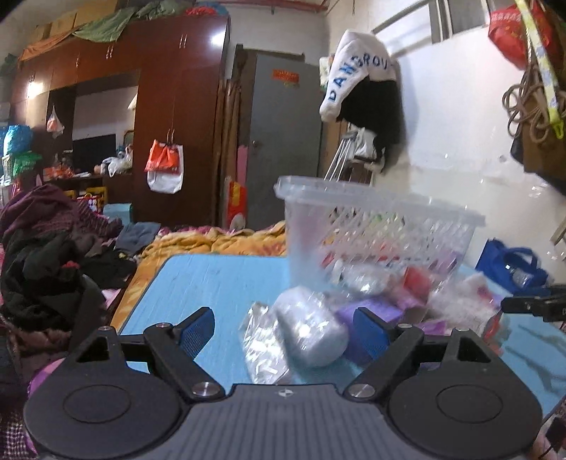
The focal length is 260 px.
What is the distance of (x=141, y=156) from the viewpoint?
2019 millimetres

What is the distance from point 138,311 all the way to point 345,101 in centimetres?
128.3

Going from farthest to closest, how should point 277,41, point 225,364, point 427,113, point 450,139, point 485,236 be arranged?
point 277,41
point 427,113
point 450,139
point 485,236
point 225,364

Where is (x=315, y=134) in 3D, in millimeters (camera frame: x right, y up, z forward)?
(335, 1222, 2561)

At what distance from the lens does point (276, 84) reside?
228.7 cm

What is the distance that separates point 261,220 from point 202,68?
165.3cm

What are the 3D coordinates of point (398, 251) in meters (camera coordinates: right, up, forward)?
(0.135, 0.000, 0.288)

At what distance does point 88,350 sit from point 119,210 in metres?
2.428

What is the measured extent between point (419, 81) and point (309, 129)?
5.318 feet

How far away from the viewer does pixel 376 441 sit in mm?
44

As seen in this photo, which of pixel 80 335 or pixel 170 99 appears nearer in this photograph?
pixel 80 335

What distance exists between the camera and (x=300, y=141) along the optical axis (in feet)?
8.381

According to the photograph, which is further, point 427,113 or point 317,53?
point 317,53

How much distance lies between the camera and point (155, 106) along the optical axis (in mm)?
1891

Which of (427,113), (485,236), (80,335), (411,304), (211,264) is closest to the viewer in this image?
(411,304)

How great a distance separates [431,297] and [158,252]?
105.7 cm

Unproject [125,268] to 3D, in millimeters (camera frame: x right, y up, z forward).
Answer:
(-639, -69, 931)

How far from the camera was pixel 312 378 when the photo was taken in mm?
187

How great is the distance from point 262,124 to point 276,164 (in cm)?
44.1

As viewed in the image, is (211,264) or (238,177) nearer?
(211,264)

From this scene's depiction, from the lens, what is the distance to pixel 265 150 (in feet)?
8.258

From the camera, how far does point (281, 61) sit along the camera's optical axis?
2.210 metres

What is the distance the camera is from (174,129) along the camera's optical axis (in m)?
2.008
